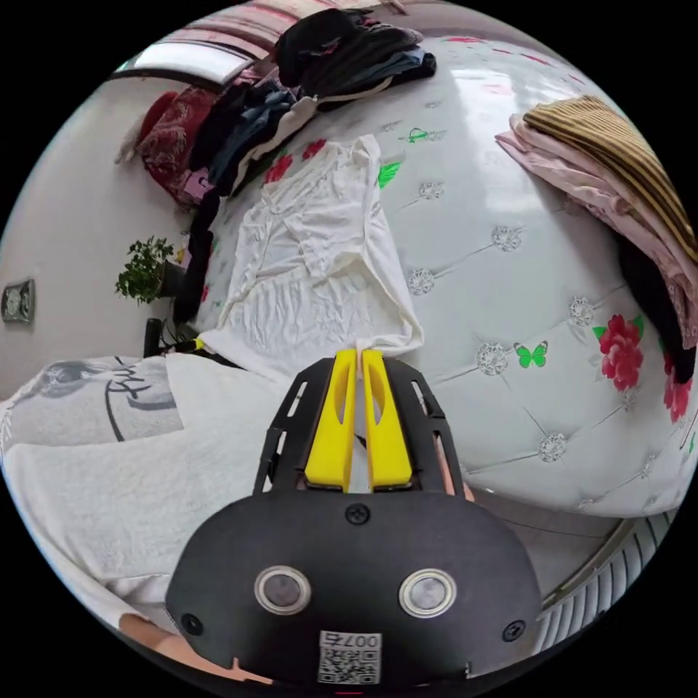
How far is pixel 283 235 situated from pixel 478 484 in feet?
1.76

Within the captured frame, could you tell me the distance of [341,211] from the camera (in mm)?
289

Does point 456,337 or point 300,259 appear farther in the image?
point 300,259

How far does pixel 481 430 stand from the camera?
18.1 centimetres

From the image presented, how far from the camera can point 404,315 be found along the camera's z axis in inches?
8.64

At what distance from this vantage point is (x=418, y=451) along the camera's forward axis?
0.209 ft

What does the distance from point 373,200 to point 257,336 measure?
1.098 feet

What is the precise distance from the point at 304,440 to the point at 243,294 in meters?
0.49

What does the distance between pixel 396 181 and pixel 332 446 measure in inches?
13.67

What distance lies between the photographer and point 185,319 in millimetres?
754

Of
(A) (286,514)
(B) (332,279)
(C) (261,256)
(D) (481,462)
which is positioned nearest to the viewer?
(A) (286,514)

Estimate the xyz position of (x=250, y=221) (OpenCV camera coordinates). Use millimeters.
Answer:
(-285, -385, 464)

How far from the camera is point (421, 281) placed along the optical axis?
22.3 cm

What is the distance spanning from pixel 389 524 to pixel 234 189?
0.99 m

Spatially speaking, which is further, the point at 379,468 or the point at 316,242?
the point at 316,242

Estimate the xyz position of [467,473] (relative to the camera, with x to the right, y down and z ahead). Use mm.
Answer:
(132, 132, 186)

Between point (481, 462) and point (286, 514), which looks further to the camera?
point (481, 462)

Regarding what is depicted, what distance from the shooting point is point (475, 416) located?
18.7 cm

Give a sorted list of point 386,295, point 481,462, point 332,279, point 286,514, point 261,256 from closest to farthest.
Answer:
point 286,514
point 481,462
point 386,295
point 332,279
point 261,256

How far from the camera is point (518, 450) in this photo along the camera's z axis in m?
0.16

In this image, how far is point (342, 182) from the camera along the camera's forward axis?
29.1cm

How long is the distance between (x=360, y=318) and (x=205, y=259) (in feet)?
2.80

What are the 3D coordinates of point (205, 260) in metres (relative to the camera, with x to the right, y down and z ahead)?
(-0.626, -0.414, 0.691)
